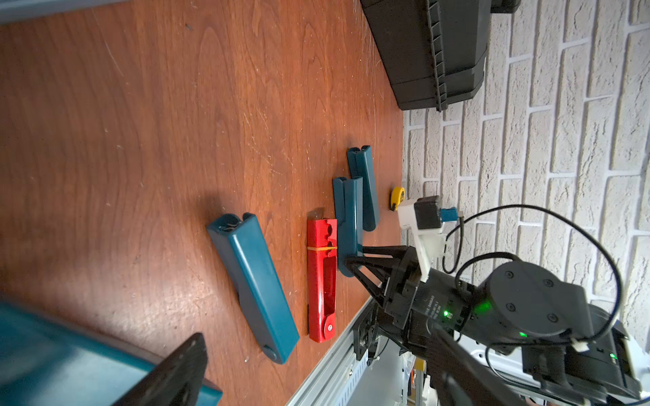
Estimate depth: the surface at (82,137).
Around 11.5 centimetres.

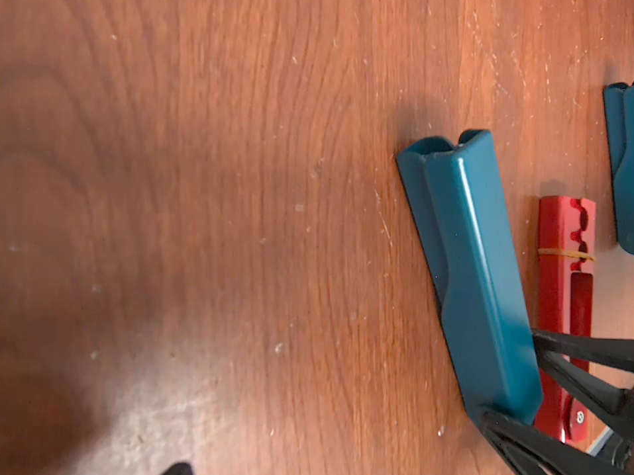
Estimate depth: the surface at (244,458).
Around 14.7 centimetres.

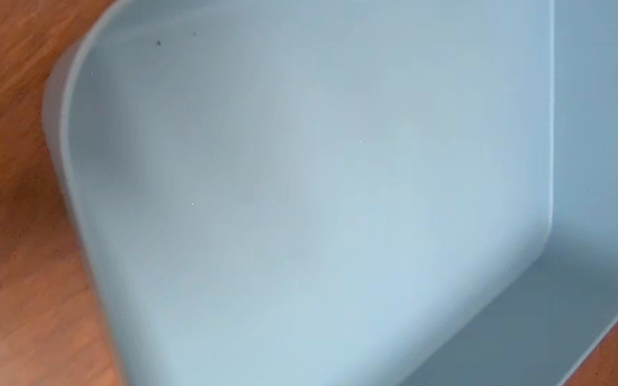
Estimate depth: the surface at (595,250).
Around 30.5 centimetres.

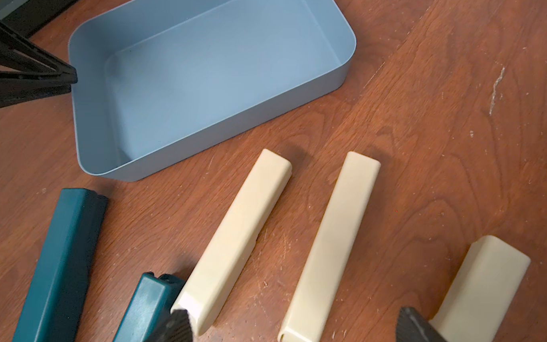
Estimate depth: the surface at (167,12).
Around 33.0 centimetres.

